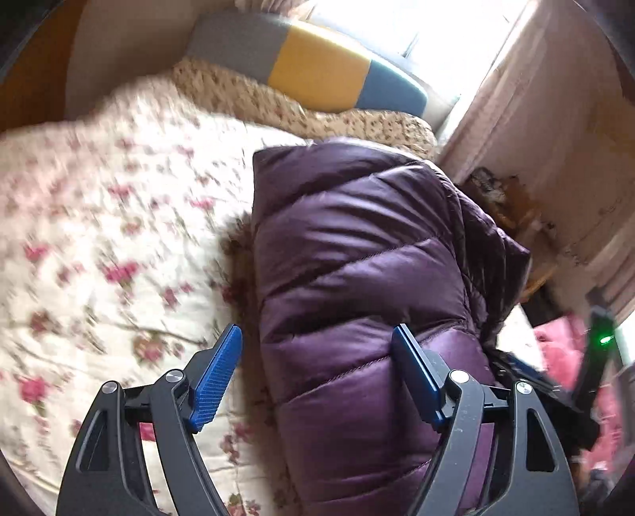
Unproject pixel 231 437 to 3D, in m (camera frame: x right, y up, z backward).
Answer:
(-0.053, -0.105, -0.116)

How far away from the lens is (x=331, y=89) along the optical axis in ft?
2.600

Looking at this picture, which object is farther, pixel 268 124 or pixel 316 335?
pixel 268 124

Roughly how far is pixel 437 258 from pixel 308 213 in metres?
0.094

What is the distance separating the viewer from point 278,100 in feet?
2.359

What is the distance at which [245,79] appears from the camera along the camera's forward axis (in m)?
0.651

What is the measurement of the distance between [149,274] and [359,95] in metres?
1.044

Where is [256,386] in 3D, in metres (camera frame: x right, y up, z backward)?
(-0.042, -0.083, -0.150)

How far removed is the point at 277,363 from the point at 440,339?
0.096m

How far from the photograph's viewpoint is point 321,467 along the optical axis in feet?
0.292

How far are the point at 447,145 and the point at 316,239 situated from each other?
4.809ft

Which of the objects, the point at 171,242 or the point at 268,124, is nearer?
the point at 171,242

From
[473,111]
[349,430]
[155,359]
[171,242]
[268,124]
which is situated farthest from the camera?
[473,111]

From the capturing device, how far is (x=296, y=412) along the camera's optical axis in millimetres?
109

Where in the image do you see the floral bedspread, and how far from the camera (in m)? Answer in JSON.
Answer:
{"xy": [119, 238], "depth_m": 0.162}

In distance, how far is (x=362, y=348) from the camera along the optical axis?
11.7cm

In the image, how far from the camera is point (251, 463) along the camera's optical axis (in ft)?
0.357

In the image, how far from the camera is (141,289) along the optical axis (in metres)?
0.149

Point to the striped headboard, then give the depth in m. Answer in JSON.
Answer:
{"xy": [318, 68], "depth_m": 0.723}
